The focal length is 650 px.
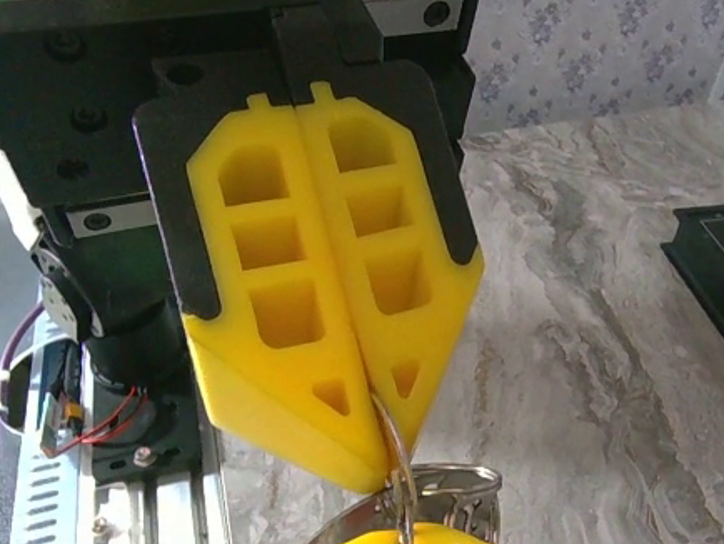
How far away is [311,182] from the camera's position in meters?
0.111

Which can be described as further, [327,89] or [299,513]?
[299,513]

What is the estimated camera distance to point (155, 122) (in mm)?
111

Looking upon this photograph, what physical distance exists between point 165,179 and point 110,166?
3.9 cm

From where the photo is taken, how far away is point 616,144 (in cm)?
73.6

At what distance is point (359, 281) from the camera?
106mm

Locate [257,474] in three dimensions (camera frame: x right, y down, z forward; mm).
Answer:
(-69, 135, 430)

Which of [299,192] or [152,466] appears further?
[152,466]

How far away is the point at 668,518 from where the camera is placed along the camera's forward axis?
0.396 m

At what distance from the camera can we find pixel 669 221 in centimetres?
62.8

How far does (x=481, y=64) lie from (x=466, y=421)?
468mm

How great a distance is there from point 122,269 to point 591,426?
331 millimetres

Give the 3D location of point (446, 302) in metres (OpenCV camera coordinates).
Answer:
(0.014, 0.005, 0.109)

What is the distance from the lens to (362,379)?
10.2cm

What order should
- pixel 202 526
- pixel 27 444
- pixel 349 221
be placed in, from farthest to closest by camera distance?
pixel 27 444 → pixel 202 526 → pixel 349 221

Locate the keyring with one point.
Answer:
[407,498]

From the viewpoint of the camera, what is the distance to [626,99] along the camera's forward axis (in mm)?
853

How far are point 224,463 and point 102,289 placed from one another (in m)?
0.140
